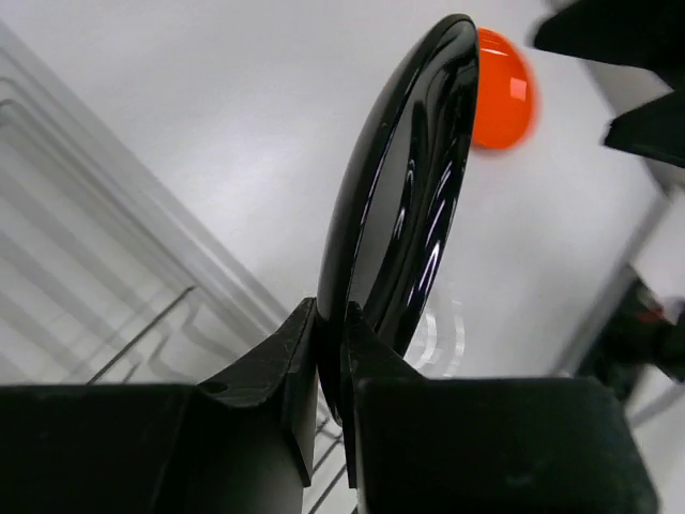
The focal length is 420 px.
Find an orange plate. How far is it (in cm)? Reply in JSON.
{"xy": [505, 107], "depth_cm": 51.8}
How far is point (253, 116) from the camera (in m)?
0.397
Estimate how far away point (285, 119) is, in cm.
40.9
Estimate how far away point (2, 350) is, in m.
0.309
